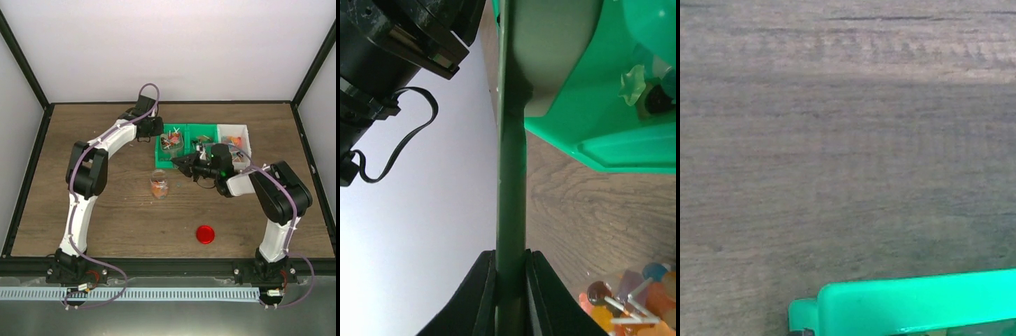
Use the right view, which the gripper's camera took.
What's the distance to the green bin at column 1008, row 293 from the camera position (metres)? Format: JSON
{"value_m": 0.091}
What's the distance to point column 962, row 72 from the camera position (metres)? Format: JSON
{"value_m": 0.195}
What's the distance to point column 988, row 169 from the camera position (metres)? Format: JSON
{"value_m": 0.189}
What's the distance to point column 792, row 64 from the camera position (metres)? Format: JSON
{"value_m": 0.168}
